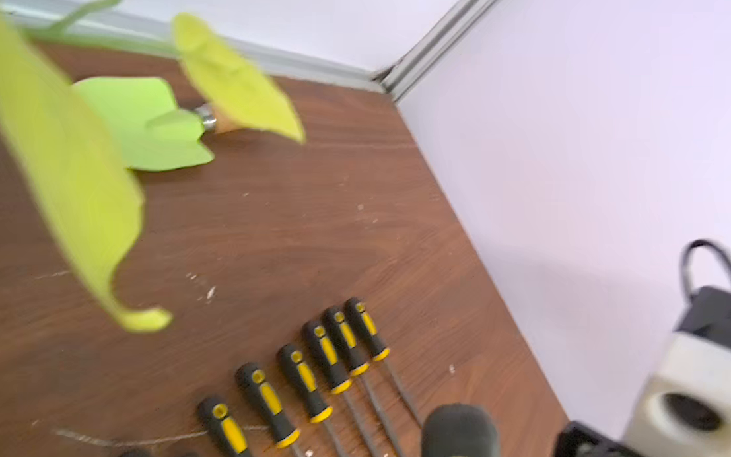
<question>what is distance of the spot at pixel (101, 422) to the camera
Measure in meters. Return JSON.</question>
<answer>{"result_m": 0.262}</answer>
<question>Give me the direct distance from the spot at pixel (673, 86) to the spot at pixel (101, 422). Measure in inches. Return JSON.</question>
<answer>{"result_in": 26.8}</answer>
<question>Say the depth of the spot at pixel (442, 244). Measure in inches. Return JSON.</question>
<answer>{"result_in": 24.6}</answer>
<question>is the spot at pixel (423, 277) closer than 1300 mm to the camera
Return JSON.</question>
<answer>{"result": true}</answer>
